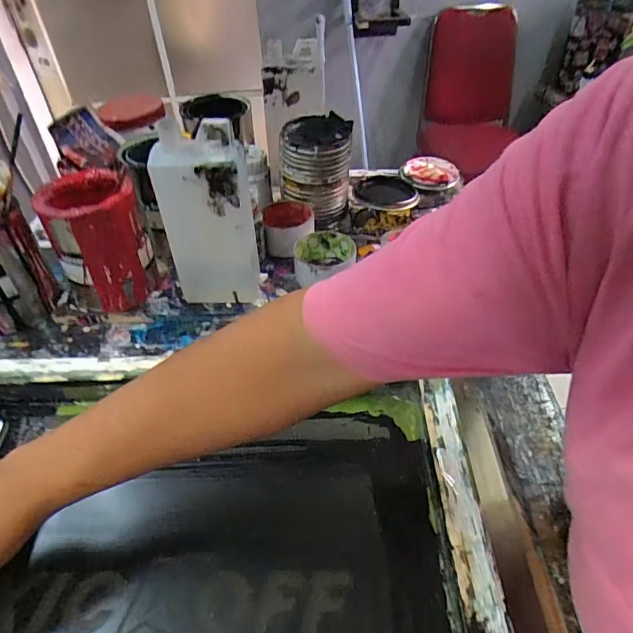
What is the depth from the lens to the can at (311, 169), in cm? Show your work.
Opposite edges: (329, 111), (322, 227)
Physical size across the line of sight ≈ 17.6 cm
Apparent size = √((329 − 322)² + (227 − 111)²) = 116 px
Focal length ≈ 470 px
Depth = focal length × physical size / apparent size = 470 × 17.6 / 116 = 71.3 cm
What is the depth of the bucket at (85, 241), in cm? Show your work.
Opposite edges: (70, 173), (135, 309)
Physical size across the line of sight ≈ 19.0 cm
Apparent size = √((135 − 70)² + (309 − 173)²) = 151 px
Depth = focal length × physical size / apparent size = 470 × 19.0 / 151 = 59.1 cm
